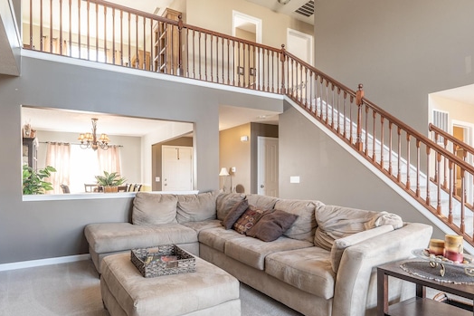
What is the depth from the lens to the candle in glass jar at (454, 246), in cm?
168.4
